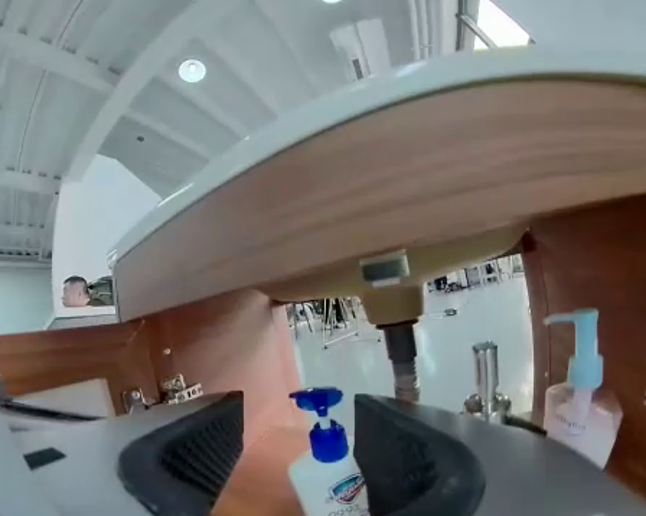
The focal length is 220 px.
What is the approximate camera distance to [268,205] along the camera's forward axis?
11.7 centimetres

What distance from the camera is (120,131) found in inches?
163.41

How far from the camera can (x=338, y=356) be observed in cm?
131.7

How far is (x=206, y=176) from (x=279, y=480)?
360 mm

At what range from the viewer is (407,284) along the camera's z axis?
224 mm

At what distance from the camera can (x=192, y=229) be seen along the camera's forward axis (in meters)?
0.137

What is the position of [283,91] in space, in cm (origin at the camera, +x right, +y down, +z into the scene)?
(-97.2, -460.0, 531.6)

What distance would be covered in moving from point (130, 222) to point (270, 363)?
4.017m

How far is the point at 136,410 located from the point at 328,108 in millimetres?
298

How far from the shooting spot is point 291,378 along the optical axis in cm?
45.9

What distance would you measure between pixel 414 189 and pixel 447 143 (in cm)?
2.6

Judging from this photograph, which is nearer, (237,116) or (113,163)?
(113,163)

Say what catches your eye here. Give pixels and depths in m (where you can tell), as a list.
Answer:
- drain pipe [401, 340]: 0.238 m
- pale blue pump [584, 368]

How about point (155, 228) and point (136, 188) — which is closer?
point (155, 228)

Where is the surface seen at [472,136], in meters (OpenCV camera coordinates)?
(0.066, -0.055, 0.083)

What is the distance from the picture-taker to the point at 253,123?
606.5 cm

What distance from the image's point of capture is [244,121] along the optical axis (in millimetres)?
5903

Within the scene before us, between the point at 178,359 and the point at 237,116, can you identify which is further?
the point at 237,116
